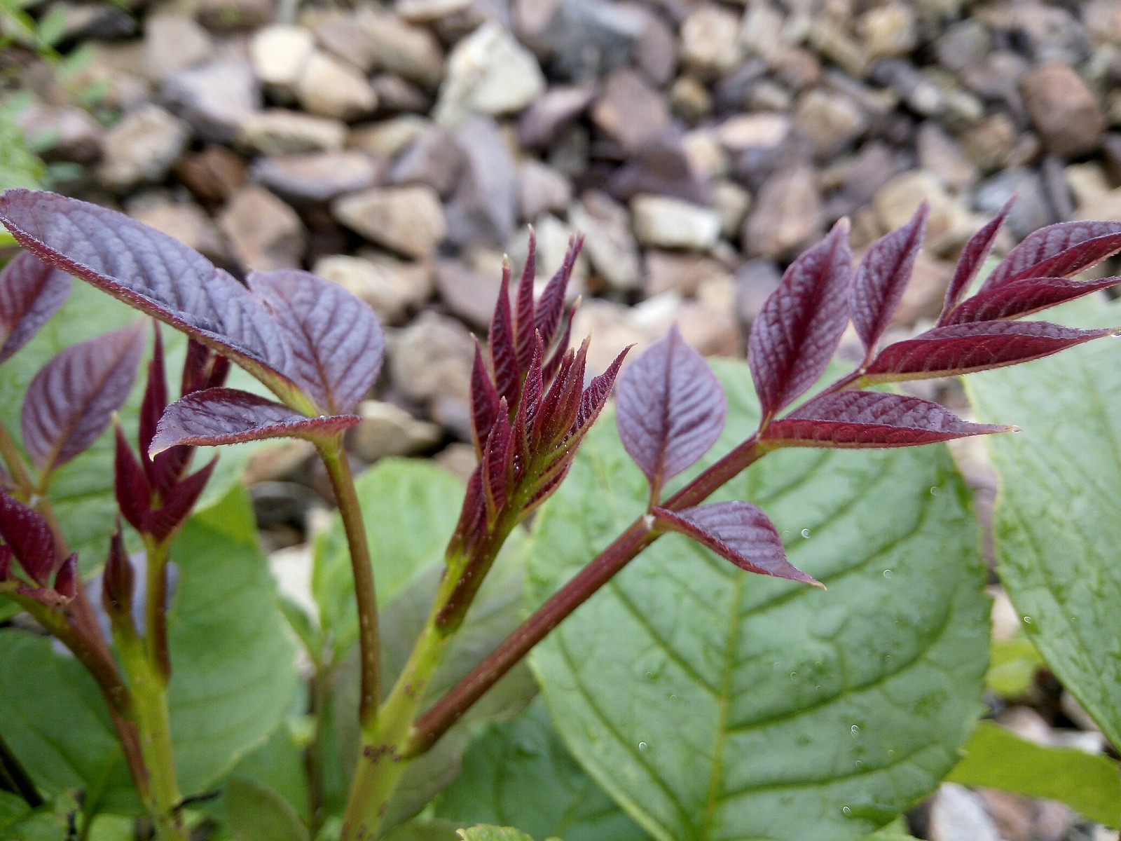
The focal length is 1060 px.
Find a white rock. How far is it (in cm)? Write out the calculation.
Position in the image: (487, 76)
Edge pixels: (434, 111), (532, 53)
Apparent size = √((532 − 434)² + (111 − 53)²) = 114 px
Real size ≈ 4.7 cm
Depth = focal length × real size / apparent size = 1060 × 4.7 / 114 = 43.7 cm
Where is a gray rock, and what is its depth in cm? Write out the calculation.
Position in the image: (483, 188)
Edge pixels: (483, 244), (485, 117)
Apparent size = √((485 − 483)² + (244 − 117)²) = 127 px
Real size ≈ 5.1 cm
Depth = focal length × real size / apparent size = 1060 × 5.1 / 127 = 42.6 cm
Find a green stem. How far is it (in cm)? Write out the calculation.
Position in the image: (361, 577)
Edge pixels: (336, 435), (373, 725)
Apparent size = √((373 − 336)² + (725 − 435)²) = 292 px
Real size ≈ 4.2 cm
Depth = focal length × real size / apparent size = 1060 × 4.2 / 292 = 15.2 cm
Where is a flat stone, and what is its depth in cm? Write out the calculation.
Position in the image: (317, 174)
Edge pixels: (253, 176), (380, 172)
Apparent size = √((380 − 253)² + (176 − 172)²) = 127 px
Real size ≈ 4.9 cm
Depth = focal length × real size / apparent size = 1060 × 4.9 / 127 = 40.9 cm
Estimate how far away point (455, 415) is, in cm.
38.1
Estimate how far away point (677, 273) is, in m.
0.457
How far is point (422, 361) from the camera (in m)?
0.387
